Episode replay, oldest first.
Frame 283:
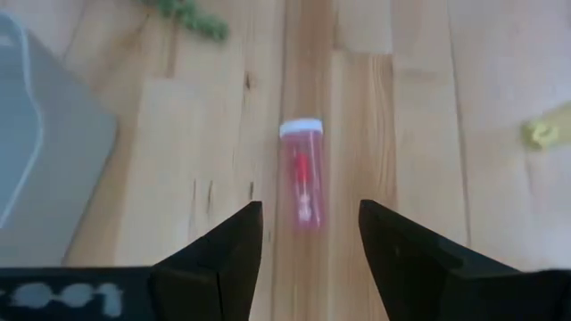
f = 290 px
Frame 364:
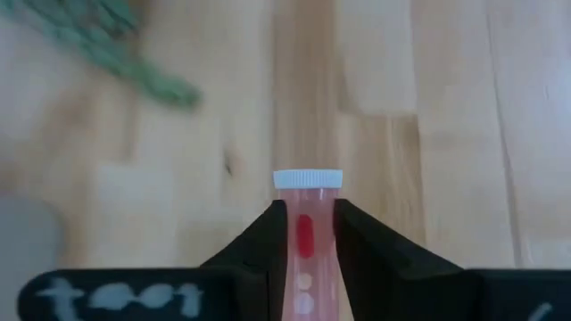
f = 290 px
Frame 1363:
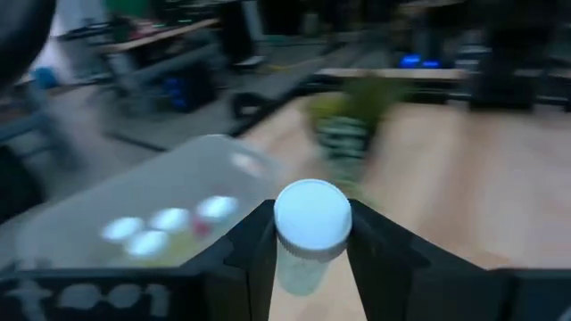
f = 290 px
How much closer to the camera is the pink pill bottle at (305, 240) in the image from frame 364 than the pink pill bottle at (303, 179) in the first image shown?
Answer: 6.4 cm
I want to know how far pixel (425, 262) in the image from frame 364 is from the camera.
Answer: 6.1 cm
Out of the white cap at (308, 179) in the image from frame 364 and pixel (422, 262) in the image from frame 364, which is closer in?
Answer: pixel (422, 262) in the image from frame 364
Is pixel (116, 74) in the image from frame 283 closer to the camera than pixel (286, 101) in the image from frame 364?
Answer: no
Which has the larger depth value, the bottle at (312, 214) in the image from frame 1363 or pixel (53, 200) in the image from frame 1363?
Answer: pixel (53, 200) in the image from frame 1363
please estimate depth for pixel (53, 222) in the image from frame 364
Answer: 15.2 cm
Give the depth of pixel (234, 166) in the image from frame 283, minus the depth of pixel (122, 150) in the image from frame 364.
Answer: 3.2 cm
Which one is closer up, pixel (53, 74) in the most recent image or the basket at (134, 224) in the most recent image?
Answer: the basket at (134, 224) in the most recent image
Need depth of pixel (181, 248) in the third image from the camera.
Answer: 25.2 cm
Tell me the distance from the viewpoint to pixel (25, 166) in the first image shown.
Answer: 18.6 cm
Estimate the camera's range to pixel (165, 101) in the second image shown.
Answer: 16.3 cm
